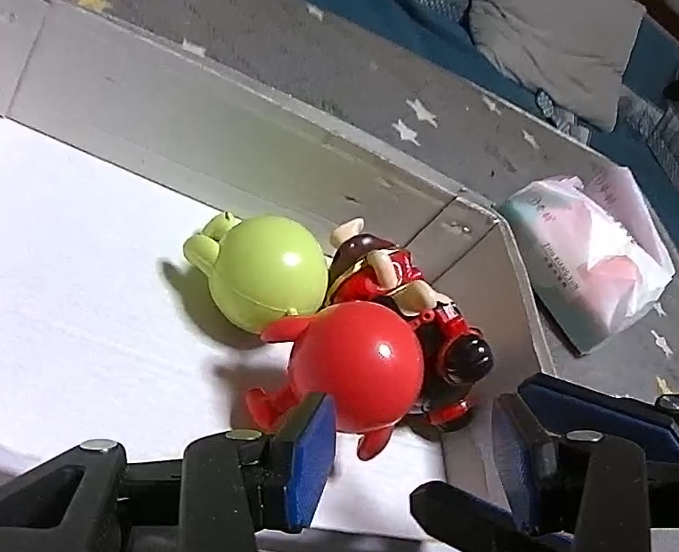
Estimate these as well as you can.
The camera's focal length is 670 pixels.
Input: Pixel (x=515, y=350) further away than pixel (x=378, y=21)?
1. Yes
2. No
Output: 2. No
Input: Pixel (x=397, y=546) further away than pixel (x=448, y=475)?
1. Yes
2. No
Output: 2. No
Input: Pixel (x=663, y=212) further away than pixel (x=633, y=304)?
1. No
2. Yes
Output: 2. Yes
